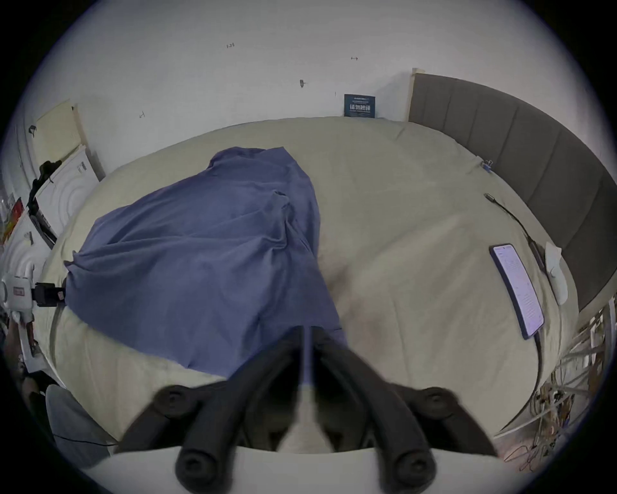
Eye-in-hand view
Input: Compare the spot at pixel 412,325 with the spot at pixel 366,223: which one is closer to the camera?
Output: The spot at pixel 412,325
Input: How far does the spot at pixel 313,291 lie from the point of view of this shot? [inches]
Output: 6.7 inches
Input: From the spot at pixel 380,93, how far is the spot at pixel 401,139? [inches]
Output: 22.5 inches
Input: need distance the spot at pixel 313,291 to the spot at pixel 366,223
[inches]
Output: 4.8 inches
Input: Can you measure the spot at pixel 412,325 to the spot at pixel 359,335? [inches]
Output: 2.2 inches
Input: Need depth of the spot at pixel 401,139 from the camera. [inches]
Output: 18.3 inches
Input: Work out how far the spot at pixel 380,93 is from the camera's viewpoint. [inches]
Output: 28.3 inches
